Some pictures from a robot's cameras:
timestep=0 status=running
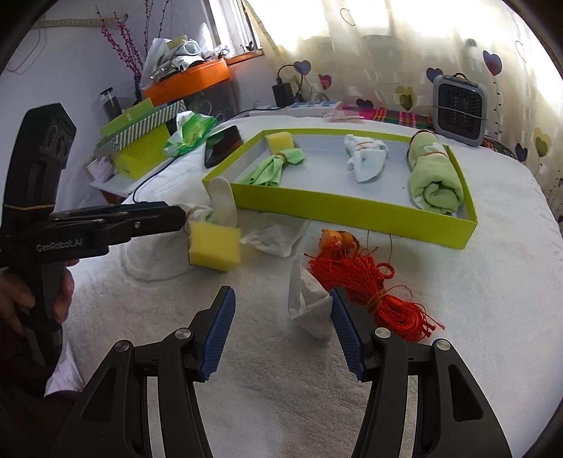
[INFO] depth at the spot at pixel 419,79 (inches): 13
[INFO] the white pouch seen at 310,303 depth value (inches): 5
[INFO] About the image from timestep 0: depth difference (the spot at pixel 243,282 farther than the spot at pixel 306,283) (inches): 2
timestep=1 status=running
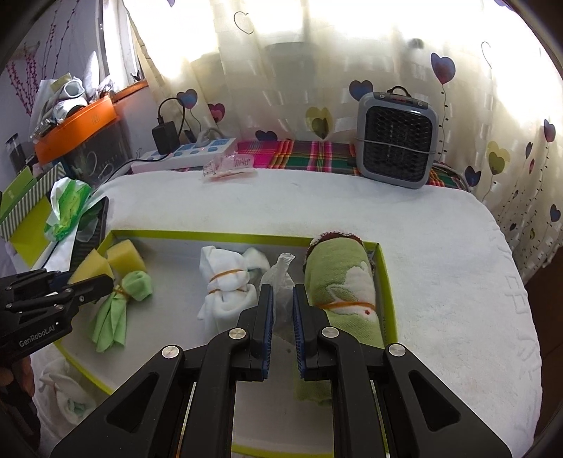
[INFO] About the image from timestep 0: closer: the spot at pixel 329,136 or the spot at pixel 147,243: spot at pixel 147,243
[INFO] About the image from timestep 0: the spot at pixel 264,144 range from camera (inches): 13
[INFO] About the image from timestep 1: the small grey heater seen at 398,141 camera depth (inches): 9
